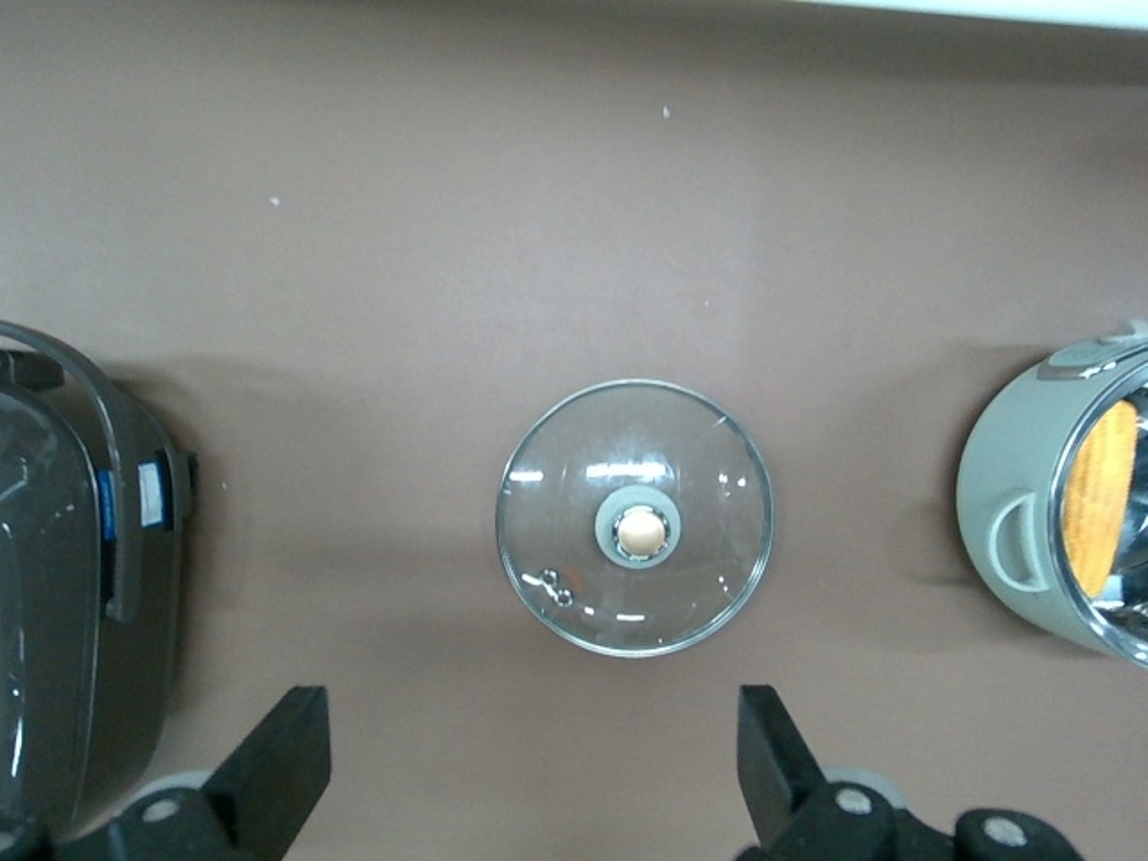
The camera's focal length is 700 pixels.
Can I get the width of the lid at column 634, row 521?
In reality, the lid at column 634, row 521 is 23.8 cm wide.
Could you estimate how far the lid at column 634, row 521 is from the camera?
Relative to the camera, the lid at column 634, row 521 sits at a depth of 57.0 cm.
